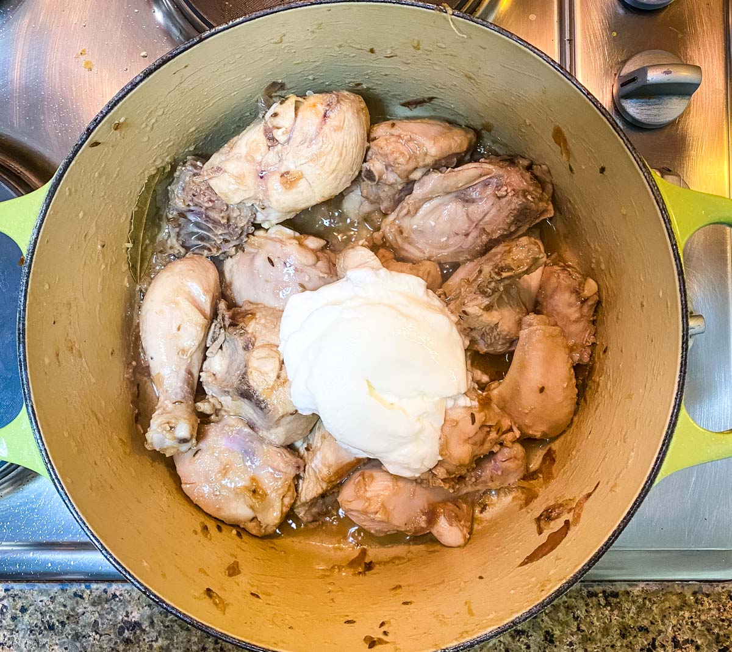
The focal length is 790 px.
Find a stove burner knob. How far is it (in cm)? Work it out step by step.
Position in the image: (654, 88)
Endpoints: (617, 107), (698, 66)
Size in pixels = √((698 - 617)² + (107 - 66)²) = 91 px
True size ≈ 4.5 cm
Depth = focal length × true size / size in pixels = 790 × 4.5 / 91 = 39.1 cm
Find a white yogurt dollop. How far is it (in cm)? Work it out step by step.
Position in the image: (374, 365)
Endpoints: (330, 284), (433, 465)
Size in pixels = √((433 - 330)² + (465 - 284)²) = 208 px
True size ≈ 9.4 cm
Depth = focal length × true size / size in pixels = 790 × 9.4 / 208 = 35.7 cm
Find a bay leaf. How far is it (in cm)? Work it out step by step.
Position in the image: (145, 223)
Endpoints: (135, 282), (158, 168)
Size in pixels = √((158 - 135)² + (282 - 168)²) = 116 px
True size ≈ 5.9 cm
Depth = focal length × true size / size in pixels = 790 × 5.9 / 116 = 40.2 cm
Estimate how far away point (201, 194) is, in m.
0.387
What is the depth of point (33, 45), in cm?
40.9
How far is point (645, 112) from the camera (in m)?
0.395
